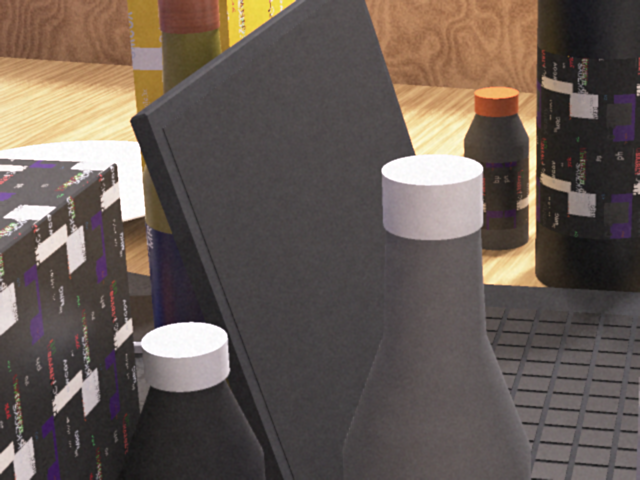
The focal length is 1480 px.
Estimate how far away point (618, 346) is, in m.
0.842
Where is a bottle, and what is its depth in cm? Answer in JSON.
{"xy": [501, 166], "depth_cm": 101.2}
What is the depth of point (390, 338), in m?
0.452
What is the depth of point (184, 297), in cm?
75.5
